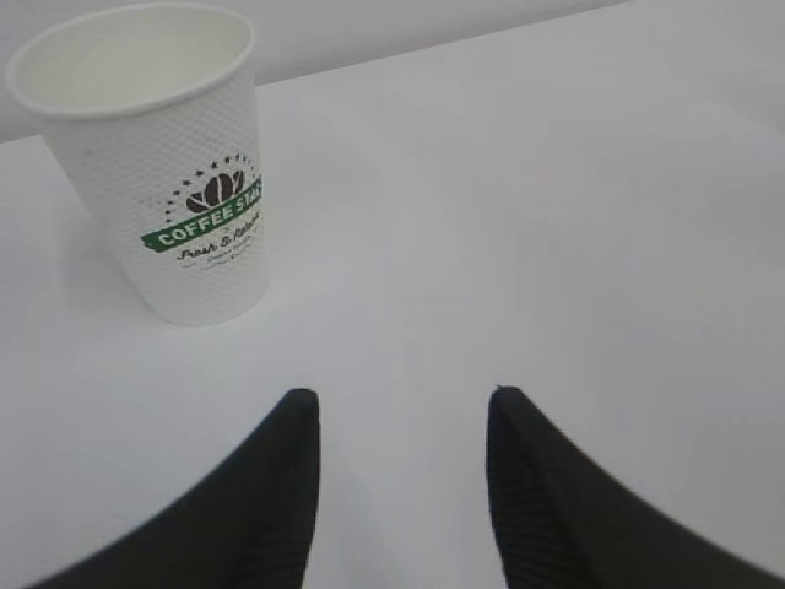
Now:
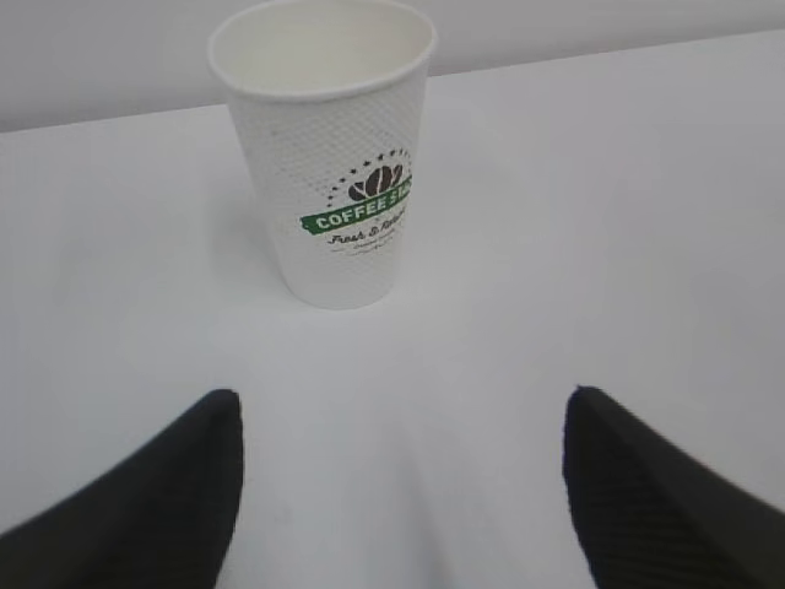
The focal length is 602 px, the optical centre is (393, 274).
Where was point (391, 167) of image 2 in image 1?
[230, 174]
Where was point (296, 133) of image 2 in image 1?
[112, 150]
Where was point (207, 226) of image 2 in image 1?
[58, 257]
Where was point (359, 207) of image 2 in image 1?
[204, 219]
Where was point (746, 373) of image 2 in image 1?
[598, 329]
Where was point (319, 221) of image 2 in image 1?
[162, 238]
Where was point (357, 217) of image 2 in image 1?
[203, 229]
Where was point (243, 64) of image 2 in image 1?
[56, 84]
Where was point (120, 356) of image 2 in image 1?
out of view
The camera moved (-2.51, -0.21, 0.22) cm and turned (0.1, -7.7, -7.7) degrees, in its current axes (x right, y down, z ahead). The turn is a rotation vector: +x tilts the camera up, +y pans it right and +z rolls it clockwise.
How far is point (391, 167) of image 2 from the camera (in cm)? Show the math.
Same point in image 1: (230, 174)
Lens distortion: small
Without the rotation = (230, 174) rotated by (-0.1, 7.7, 7.7) degrees = (328, 163)
Shift in x = 328 - 391 = -63 px
Pixels from centre = 328 - 393 = -65 px
Depth = (focal length · move right - pixels from centre · move ahead) / shift = (602 · (-2.51) - (-65) · 0.22) / (-63) = (-1511.02 - (-14.3)) / (-63) = -1496.72 / (-63) = 23.8 cm
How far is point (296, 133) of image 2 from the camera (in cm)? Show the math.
Same point in image 1: (112, 150)
Lens distortion: small
Without the rotation = (112, 150) rotated by (-0.1, 7.7, 7.7) degrees = (223, 128)
Shift in x = 223 - 296 = -73 px
Pixels from centre = 223 - 393 = -170 px
Depth = (focal length · move right - pixels from centre · move ahead) / shift = (602 · (-2.51) - (-170) · 0.22) / (-73) = (-1511.02 - (-37.4)) / (-73) = -1473.62 / (-73) = 20.2 cm
